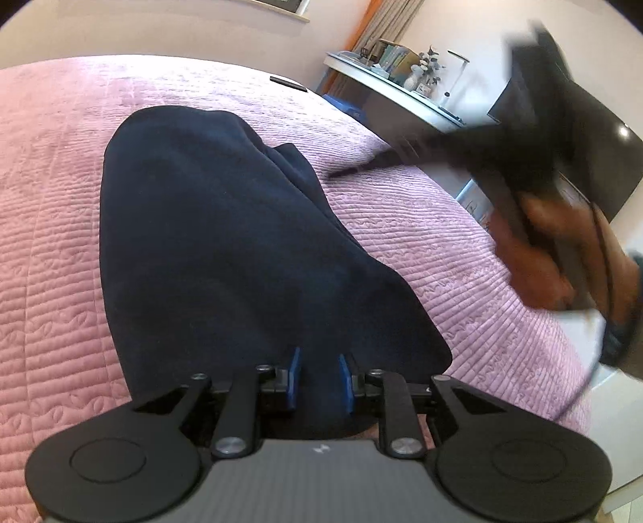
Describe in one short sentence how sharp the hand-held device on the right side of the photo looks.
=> It looks blurry, as if it was moving.
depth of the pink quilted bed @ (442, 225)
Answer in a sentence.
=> The camera depth at the pink quilted bed @ (442, 225) is 0.562 m.
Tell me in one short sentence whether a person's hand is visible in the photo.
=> Yes, a person's hand is visible on the right.
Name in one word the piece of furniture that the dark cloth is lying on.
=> Bed
